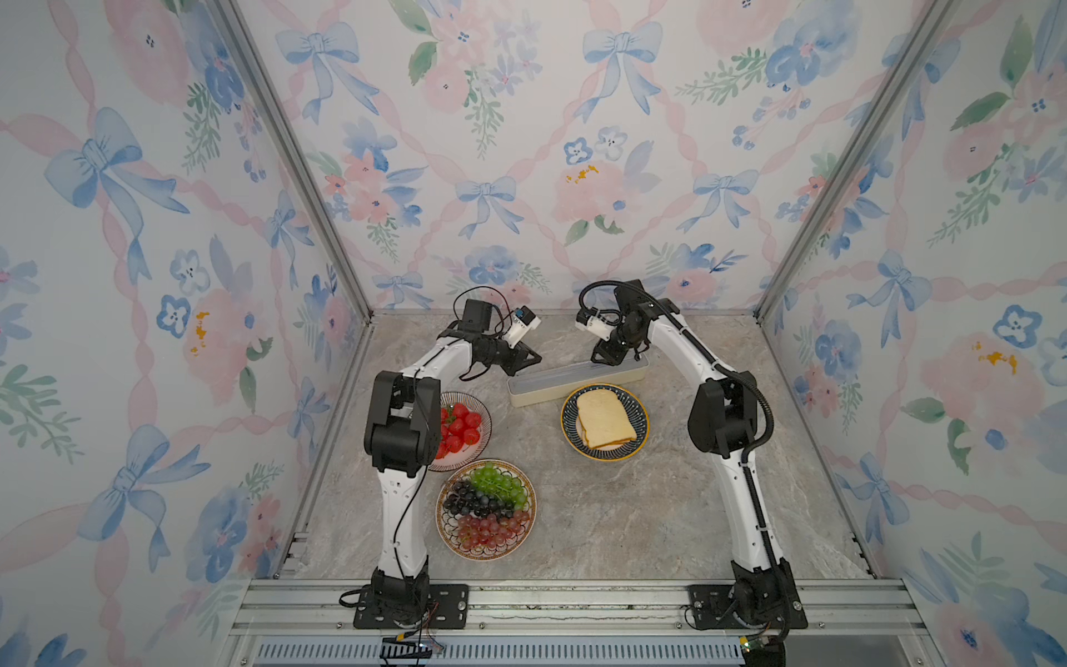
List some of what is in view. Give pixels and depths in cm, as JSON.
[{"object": "black grapes", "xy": [463, 499], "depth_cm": 84.9}, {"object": "patterned fruit plate", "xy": [447, 526], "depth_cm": 83.2}, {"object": "green grapes", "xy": [489, 479], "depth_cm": 88.0}, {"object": "red grapes", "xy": [490, 531], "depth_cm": 80.6}]
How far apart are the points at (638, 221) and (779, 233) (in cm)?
37.0
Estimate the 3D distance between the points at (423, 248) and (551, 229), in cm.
34.5
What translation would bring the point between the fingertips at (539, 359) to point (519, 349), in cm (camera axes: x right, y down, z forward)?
-4.4, -2.4, -10.1
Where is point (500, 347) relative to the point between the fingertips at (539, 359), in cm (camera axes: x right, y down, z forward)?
-8.5, -2.8, -9.5
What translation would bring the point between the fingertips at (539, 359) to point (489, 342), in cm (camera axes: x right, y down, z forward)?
-10.7, -3.9, -10.4
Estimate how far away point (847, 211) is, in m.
0.94
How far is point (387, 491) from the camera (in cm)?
60.9
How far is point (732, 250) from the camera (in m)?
1.11
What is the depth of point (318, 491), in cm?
91.5
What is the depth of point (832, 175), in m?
0.94
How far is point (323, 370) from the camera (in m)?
1.07
